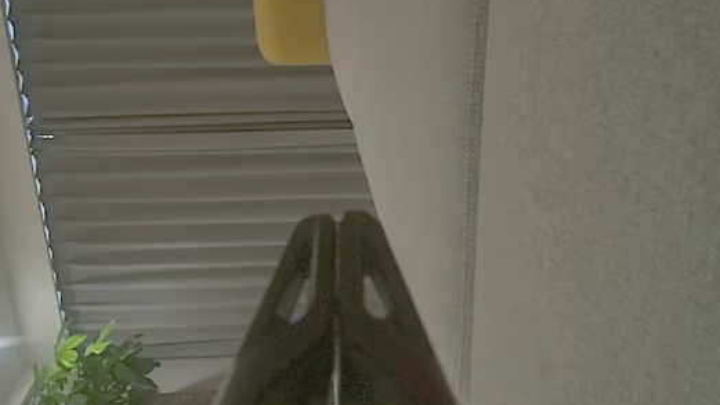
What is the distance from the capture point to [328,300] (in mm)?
84

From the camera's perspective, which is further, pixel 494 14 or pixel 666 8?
pixel 494 14

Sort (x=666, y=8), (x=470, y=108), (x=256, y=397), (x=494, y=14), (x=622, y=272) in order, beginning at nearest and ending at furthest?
1. (x=256, y=397)
2. (x=666, y=8)
3. (x=622, y=272)
4. (x=494, y=14)
5. (x=470, y=108)

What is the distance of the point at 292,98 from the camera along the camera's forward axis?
393.1 centimetres

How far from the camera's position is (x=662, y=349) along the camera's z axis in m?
0.217

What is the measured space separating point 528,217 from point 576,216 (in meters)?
0.057

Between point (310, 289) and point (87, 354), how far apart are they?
13.184 feet

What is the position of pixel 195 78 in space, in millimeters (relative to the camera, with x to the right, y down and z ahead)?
(-943, -714, 3845)

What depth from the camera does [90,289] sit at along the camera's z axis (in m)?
4.262

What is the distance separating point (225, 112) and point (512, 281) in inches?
146.47

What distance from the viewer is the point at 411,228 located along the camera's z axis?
0.825 metres

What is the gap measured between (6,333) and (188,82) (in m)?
1.973

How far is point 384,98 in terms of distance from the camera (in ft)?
3.241

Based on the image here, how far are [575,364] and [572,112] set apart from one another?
0.332ft

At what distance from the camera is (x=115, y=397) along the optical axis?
366.1 centimetres

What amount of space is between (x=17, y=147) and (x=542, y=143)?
416.4cm

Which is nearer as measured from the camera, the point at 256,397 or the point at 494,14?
the point at 256,397

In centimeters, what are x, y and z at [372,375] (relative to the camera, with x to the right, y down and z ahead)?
(0.1, 1.9, 7.4)

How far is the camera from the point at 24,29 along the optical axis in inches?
145.12

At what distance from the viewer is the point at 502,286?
0.383m

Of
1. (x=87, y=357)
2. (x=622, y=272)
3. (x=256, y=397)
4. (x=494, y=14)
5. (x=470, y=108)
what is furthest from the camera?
(x=87, y=357)

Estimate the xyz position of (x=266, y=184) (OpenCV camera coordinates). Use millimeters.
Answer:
(-571, -110, 4110)

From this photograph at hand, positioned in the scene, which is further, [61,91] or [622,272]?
[61,91]
